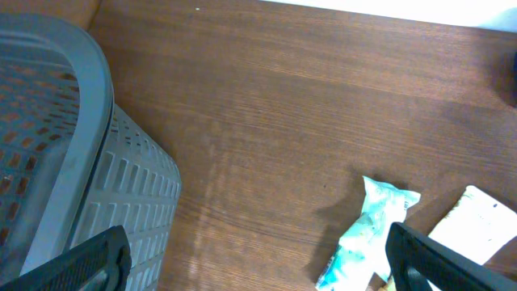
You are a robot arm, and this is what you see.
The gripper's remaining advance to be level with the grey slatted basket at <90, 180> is 0.058m.
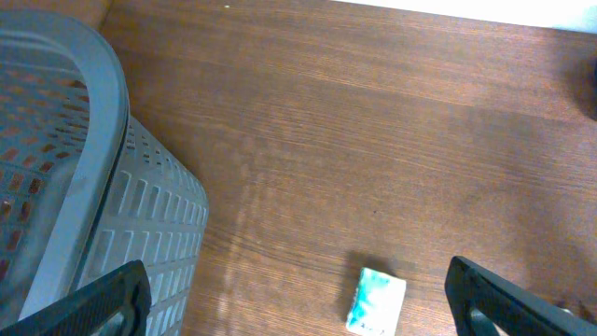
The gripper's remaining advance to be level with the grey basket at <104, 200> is 0.060m.
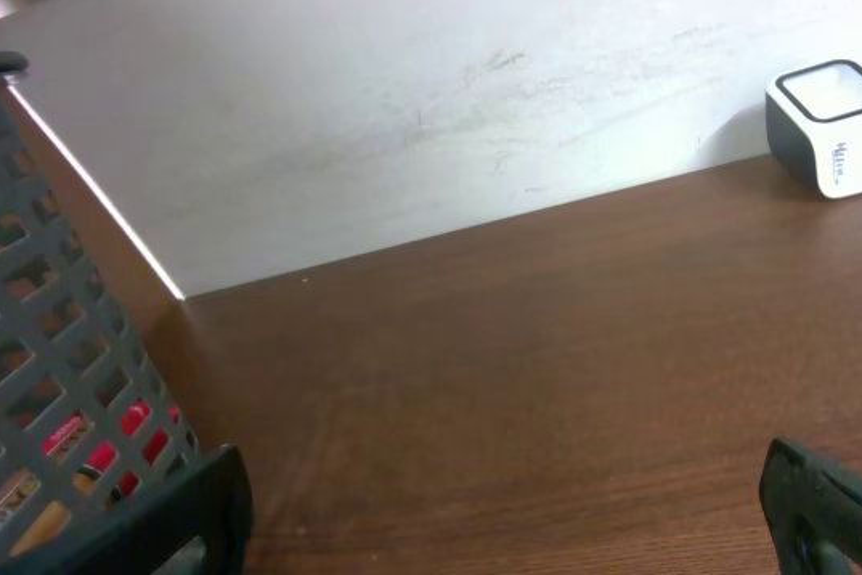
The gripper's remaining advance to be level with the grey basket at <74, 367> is 0.145m.
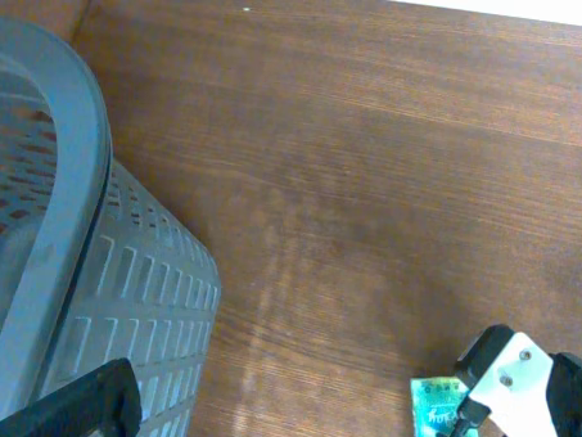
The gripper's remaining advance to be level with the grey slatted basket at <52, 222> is 0.066m.
